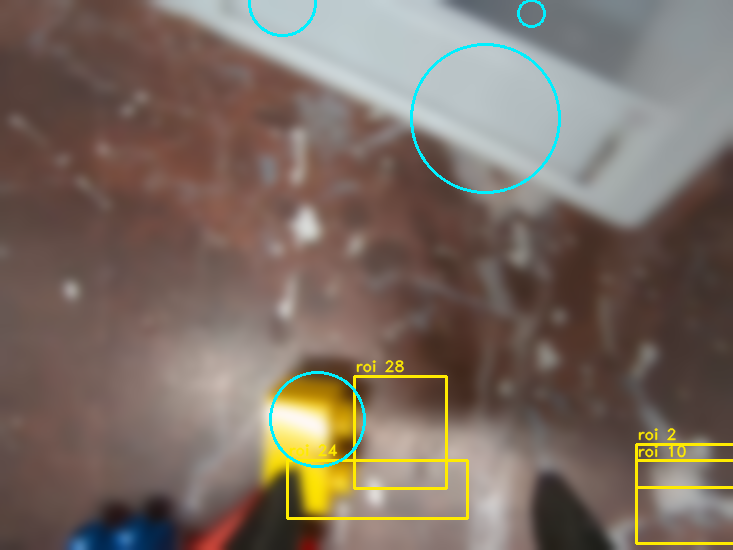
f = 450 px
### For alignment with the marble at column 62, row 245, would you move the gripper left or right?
left

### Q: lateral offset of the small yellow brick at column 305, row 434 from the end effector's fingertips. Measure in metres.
left 0.031 m

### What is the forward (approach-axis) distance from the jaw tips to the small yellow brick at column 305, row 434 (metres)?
0.029 m

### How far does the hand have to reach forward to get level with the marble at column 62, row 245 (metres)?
0.069 m

